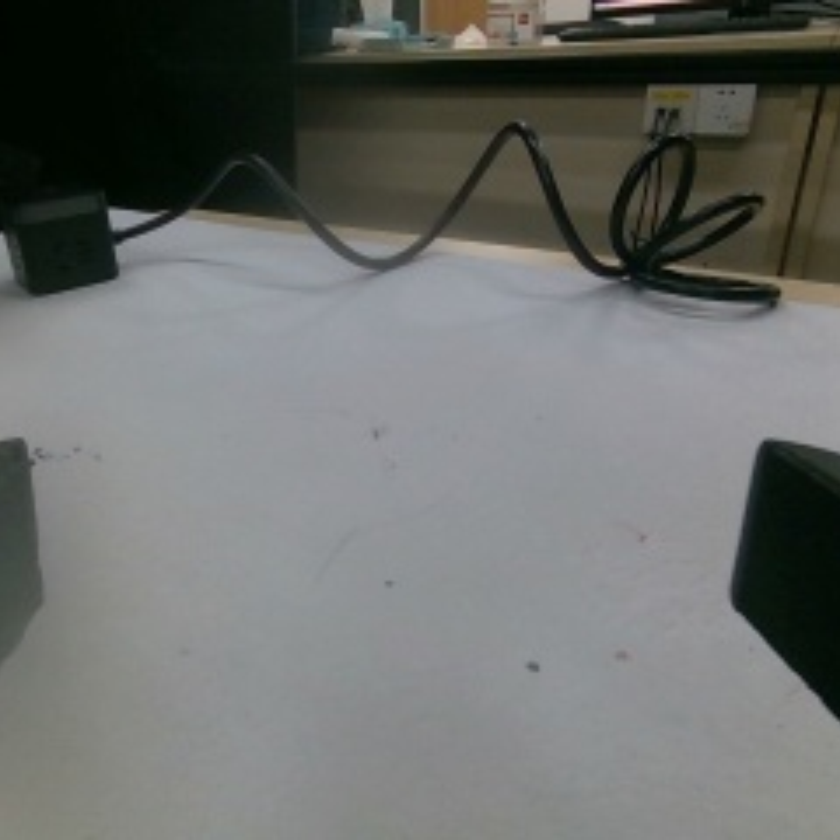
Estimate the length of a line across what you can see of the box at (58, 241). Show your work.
True size: about 6.4 cm
Edges: (8, 253), (110, 230)
Apparent size = sqrt((110 - 8)^2 + (253 - 230)^2) = 105 px
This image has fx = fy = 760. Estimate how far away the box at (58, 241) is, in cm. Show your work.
Distance from the camera = focal length * true size / apparent size = 760 * 6.4 / 105 = 46.3 cm
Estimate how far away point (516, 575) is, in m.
0.217
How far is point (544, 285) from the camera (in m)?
0.431
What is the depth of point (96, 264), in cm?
49.2
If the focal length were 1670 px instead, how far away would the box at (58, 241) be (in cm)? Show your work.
Distance from the camera = focal length * true size / apparent size = 1670 * 6.4 / 105 = 101.8 cm
